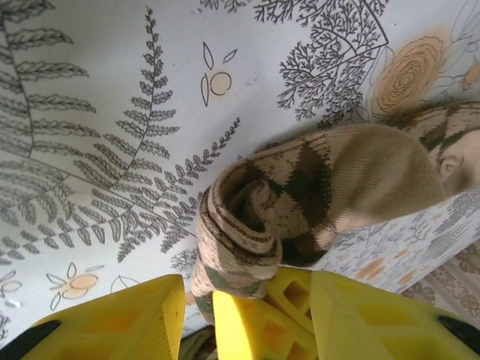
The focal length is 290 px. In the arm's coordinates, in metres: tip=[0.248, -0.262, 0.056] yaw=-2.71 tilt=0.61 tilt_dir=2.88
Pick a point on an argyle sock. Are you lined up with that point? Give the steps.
Argyle sock: pixel (315, 187)
Going straight down, the gripper lands at: (230, 255)
Error right in the picture ≈ 0.047 m
Error up in the picture ≈ -0.003 m
Picture right, in the arm's axes = (cos(yaw), sin(yaw)) = (cos(-2.71), sin(-2.71)) = (-0.908, -0.418)
Picture up, in the arm's axes = (-sin(yaw), cos(yaw)) = (0.418, -0.908)
Move = error right × picture right + error up × picture up = 0.047 × (-0.908, -0.418) + (-0.003) × (0.418, -0.908) = (-0.044, -0.017) m
Goal = tip + move = (0.248, -0.262) + (-0.044, -0.017) = (0.204, -0.279) m
Distance to move = √((-0.044)² + (-0.017)²) = 0.047 m
Lined up (within 0.02 m)? 0.047 ≥ 0.02, so no
